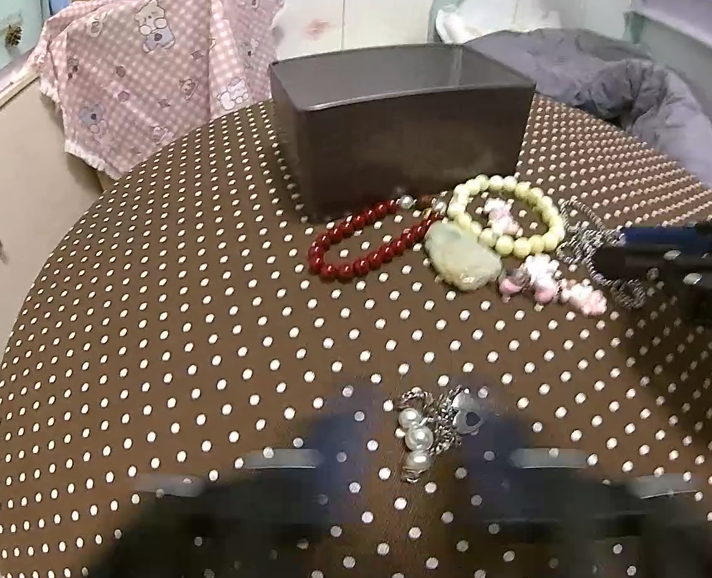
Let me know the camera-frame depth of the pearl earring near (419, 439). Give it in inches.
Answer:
5.1 inches
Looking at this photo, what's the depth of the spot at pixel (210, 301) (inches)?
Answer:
7.0 inches
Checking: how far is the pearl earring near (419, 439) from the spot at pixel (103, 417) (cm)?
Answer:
13.4 centimeters
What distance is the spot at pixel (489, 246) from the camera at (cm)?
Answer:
19.1 centimeters
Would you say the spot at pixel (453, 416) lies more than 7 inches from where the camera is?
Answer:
no
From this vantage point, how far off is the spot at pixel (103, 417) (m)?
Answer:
0.138 meters
